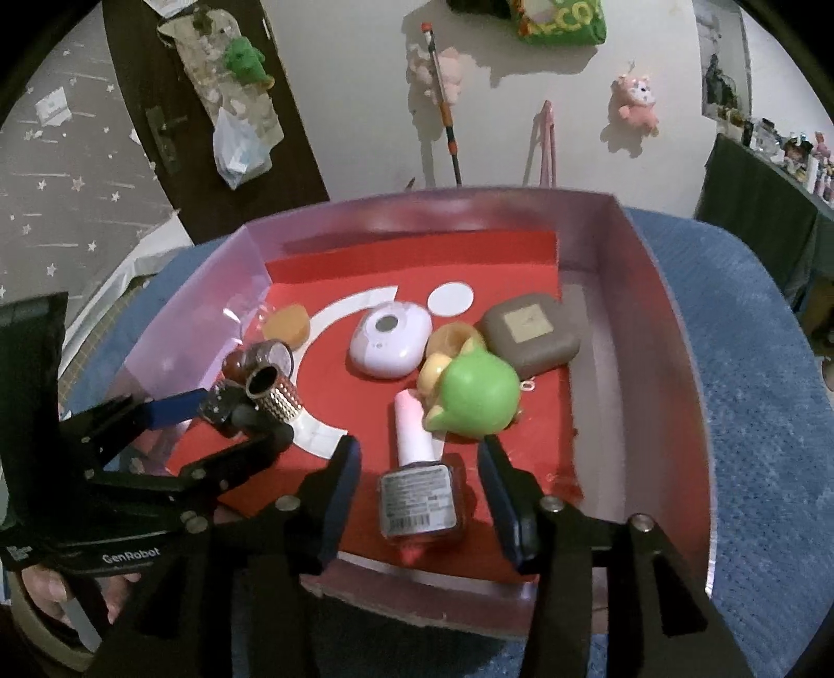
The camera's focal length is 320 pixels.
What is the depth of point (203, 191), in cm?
73.9
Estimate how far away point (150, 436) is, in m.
0.18
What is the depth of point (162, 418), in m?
0.16
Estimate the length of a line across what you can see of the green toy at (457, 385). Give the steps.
Real size ≈ 4.7 cm
Opposite edges: (418, 379), (519, 397)
Size in pixels = √((519 − 418)² + (397 − 379)²) = 103 px
